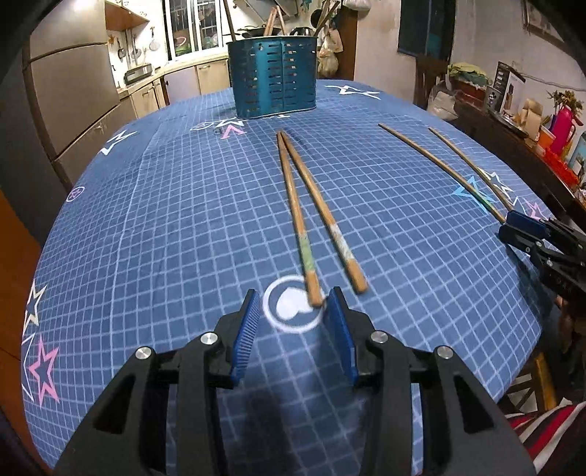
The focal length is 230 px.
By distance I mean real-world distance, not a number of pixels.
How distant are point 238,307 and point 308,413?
0.073 meters

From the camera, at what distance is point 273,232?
0.536ft

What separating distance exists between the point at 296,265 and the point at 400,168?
16.9 cm

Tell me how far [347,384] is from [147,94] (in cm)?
194.6

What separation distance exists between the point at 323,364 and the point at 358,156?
0.703 feet

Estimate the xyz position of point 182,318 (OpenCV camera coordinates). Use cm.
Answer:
(-6.9, 4.7, 12.0)

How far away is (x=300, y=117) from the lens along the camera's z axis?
31.6cm

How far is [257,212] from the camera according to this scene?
17.7 cm

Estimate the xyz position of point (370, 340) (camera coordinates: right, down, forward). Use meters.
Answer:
(0.026, 0.034, 0.070)

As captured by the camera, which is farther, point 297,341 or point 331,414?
point 297,341

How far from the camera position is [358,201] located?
0.184 meters

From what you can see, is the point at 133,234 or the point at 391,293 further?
the point at 133,234

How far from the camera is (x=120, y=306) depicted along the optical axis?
12.2 cm

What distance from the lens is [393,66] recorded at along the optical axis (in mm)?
1079

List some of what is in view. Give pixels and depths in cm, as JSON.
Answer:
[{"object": "blue perforated metal utensil holder", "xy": [273, 79], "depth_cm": 28.4}]

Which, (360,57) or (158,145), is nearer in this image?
(158,145)

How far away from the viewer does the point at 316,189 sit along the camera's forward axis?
18.9 centimetres

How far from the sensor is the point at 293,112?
333mm
